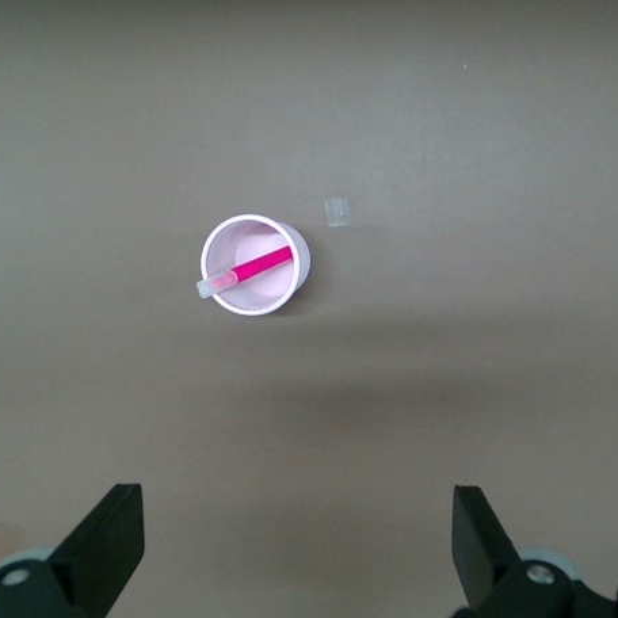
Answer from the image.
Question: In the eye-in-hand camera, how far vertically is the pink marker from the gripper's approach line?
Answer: The pink marker is 0.057 m up.

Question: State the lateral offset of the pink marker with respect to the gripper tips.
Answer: From here, 0.076 m left.

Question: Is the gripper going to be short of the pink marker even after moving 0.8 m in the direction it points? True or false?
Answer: False

